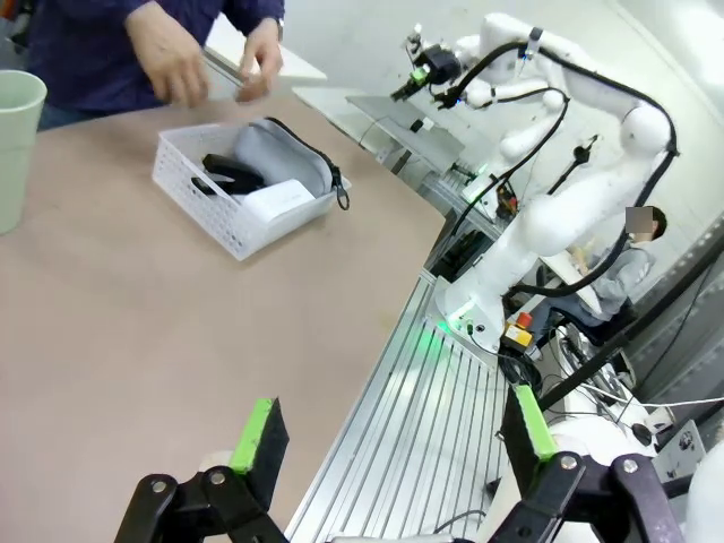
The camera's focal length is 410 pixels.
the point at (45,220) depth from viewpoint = 37.8 centimetres
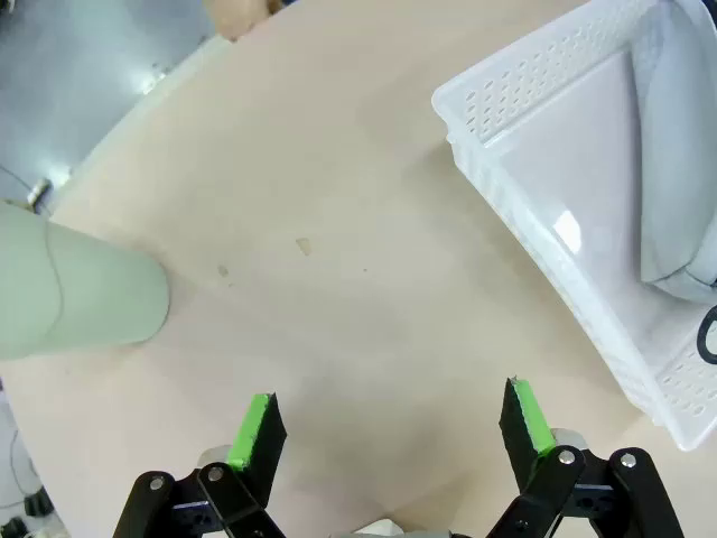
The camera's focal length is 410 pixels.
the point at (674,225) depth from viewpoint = 20.0 centimetres
